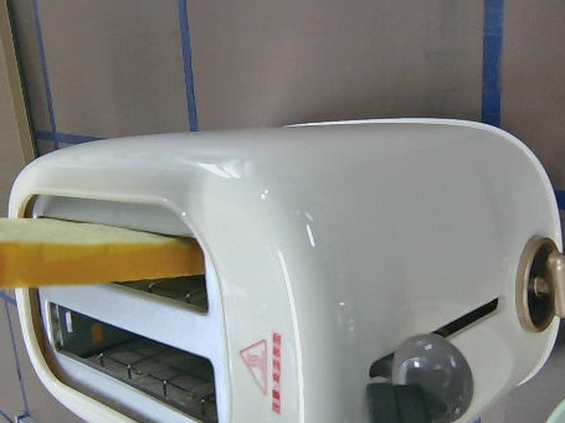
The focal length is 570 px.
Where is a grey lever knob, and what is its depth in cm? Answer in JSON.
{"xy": [431, 372], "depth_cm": 15.1}
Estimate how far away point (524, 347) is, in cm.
22.8
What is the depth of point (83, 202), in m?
0.234
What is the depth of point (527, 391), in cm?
30.5
